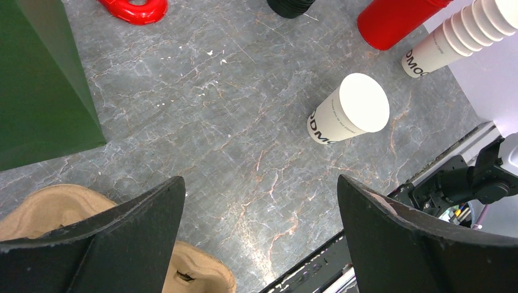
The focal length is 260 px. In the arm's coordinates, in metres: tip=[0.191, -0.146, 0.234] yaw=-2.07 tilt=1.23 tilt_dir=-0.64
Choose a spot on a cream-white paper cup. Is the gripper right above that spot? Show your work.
Cream-white paper cup: at (351, 114)
Going straight down, the gripper lands at: (199, 211)
Error right in the image ≈ 0.176 m
Error up in the image ≈ 0.122 m
Image right, in the arm's axes = (cos(yaw), sin(yaw)) = (cos(-2.07), sin(-2.07)) = (-0.479, -0.878)
Image up, in the arm's axes = (-sin(yaw), cos(yaw)) = (0.878, -0.479)
Move = error right · image right + error up · image up = 0.176 · (-0.479, -0.878) + 0.122 · (0.878, -0.479) = (0.023, -0.213) m
Goal = tip + move = (0.191, -0.146) + (0.023, -0.213) = (0.214, -0.359) m
Length of the move = √(0.023² + (-0.213)²) = 0.214 m
Lined up (within 0.02 m)? 0.214 ≥ 0.02, so no
